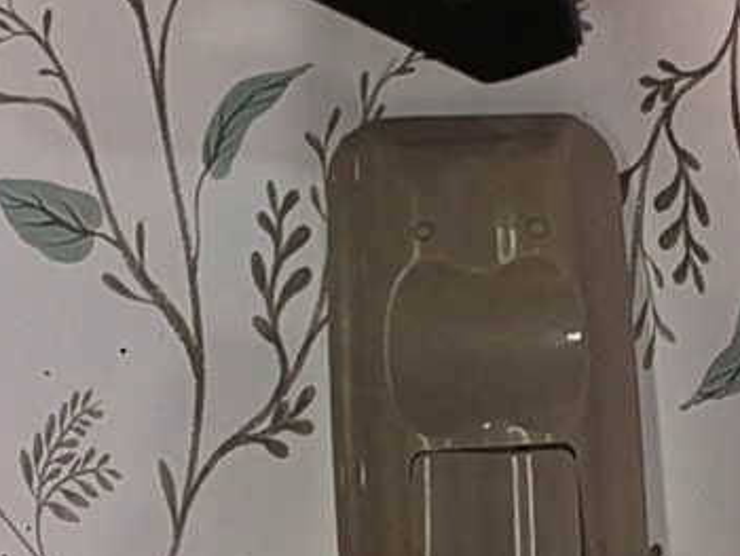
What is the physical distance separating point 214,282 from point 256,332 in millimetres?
13

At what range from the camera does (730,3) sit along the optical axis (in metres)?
0.133

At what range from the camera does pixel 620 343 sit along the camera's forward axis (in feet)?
0.351

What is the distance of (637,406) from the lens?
0.350 ft

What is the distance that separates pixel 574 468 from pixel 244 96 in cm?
9.2

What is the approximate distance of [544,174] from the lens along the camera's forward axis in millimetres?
109

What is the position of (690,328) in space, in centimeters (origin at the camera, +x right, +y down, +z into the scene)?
(5.8, 1.0, 12.2)

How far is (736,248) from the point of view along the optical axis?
12.3 cm

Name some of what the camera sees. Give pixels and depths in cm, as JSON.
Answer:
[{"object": "remote", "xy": [485, 371], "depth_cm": 10.2}]

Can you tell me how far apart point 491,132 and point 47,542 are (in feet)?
0.369

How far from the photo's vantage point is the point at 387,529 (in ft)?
0.331

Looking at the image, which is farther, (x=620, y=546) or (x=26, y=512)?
(x=26, y=512)

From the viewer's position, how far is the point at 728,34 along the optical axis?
0.432 feet

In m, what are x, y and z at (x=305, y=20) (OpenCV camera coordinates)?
(-0.014, -0.052, 0.140)

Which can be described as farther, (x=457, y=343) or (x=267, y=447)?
(x=267, y=447)

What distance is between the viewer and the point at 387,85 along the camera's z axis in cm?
13.6

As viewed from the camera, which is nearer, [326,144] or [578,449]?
[578,449]

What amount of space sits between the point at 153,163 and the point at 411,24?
0.073m
